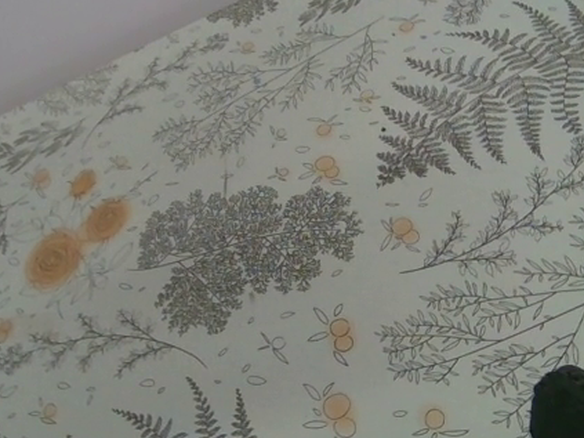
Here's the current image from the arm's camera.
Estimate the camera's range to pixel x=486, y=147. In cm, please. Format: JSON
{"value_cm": 32.3}
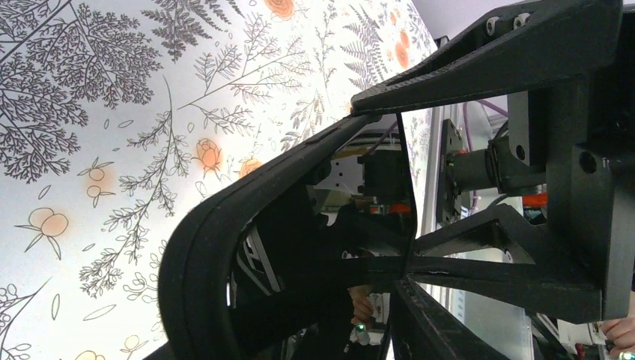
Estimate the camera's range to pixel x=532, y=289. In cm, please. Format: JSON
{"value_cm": 12.9}
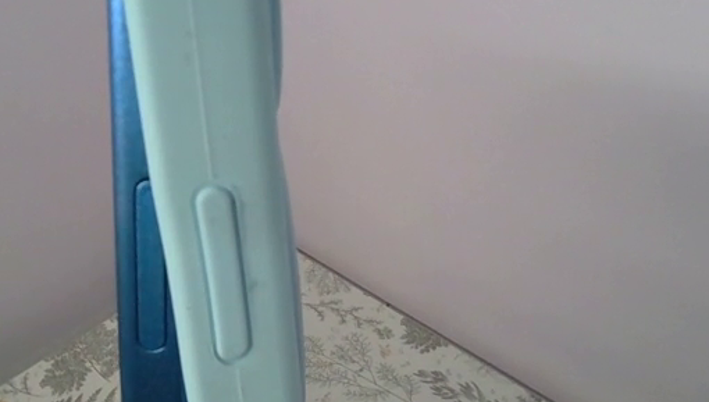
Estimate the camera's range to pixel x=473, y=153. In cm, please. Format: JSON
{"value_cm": 49.0}
